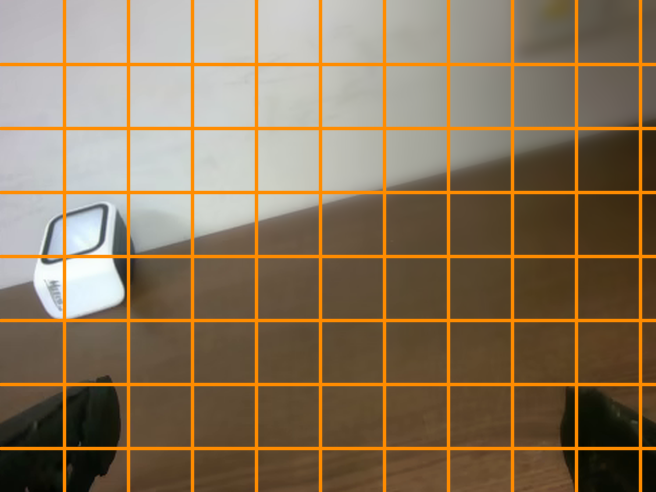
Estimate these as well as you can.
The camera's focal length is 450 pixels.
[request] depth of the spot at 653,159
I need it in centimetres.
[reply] The spot at 653,159 sits about 53.5 cm away.
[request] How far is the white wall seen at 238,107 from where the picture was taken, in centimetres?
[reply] Its depth is about 56.6 cm.
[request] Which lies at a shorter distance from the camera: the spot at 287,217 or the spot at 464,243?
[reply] Going with the spot at 464,243.
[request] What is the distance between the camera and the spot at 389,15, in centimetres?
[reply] That's 53.7 cm.
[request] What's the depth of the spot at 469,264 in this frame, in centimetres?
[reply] Depth: 43.4 cm.
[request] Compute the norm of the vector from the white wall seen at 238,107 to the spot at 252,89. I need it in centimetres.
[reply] It's about 2.9 cm.
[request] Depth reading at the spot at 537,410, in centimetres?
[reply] 28.2 cm, roughly.
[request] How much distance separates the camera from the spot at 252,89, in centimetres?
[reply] Somewhere near 55.7 cm.
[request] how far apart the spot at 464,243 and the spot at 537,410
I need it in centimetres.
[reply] About 21.5 cm, straight-line.
